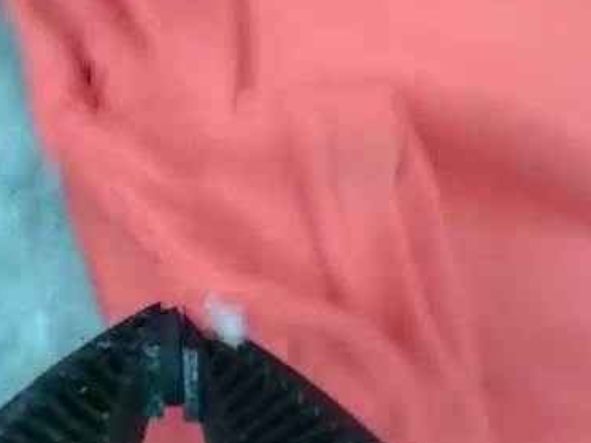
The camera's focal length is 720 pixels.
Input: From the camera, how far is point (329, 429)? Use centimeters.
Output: Around 10.1 centimeters
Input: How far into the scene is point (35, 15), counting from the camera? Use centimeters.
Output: Around 12.8 centimeters
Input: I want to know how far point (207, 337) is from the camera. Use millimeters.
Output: Around 125 millimeters
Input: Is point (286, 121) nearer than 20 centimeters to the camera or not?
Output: Yes
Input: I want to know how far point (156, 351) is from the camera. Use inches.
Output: Around 4.7 inches
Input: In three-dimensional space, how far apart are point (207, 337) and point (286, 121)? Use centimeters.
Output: Around 4.5 centimeters
